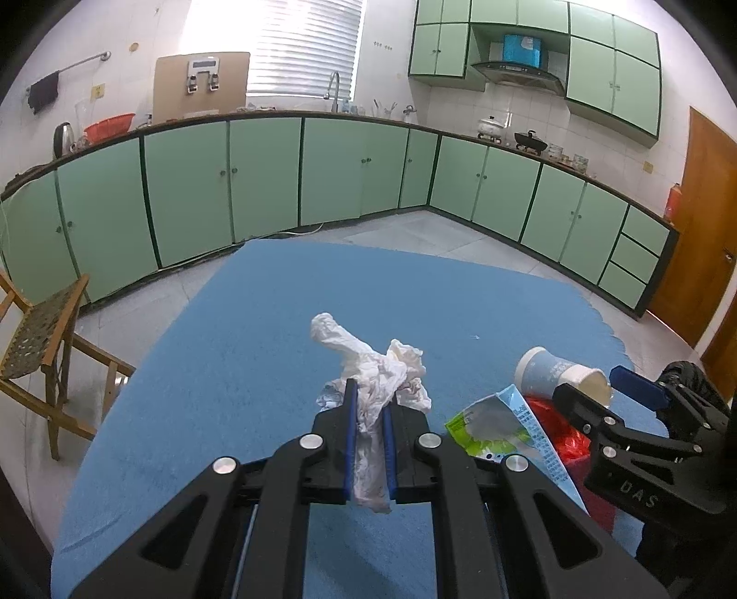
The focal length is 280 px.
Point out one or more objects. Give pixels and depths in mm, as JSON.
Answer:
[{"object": "red bag", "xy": [560, 429], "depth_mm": 148}, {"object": "green wrapper", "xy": [488, 429], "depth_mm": 155}, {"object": "blue tabletop", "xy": [231, 331], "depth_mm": 243}, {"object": "paper cup", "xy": [553, 376], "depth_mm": 153}]

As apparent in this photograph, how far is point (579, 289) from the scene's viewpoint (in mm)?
1546

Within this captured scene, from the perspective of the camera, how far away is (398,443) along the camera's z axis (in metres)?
0.08

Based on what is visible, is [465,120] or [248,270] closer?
[248,270]

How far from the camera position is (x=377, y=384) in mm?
111

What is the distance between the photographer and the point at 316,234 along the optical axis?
65.67 inches

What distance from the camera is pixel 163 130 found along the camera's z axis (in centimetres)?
76.7

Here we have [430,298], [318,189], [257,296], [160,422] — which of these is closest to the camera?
[160,422]

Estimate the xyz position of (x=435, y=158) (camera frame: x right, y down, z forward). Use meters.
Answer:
(0.569, -1.321, 2.093)

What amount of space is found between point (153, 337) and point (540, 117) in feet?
9.86

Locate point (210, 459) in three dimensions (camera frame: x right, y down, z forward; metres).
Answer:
(-0.102, 0.094, 0.144)

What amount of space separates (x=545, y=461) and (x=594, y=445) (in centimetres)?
3.3

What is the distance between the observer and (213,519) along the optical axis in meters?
0.04

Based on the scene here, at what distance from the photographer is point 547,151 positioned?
154.6 cm

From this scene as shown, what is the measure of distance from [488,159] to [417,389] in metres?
2.24

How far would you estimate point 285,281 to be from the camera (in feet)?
1.05

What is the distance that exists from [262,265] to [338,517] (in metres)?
0.30

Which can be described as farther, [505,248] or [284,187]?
[505,248]
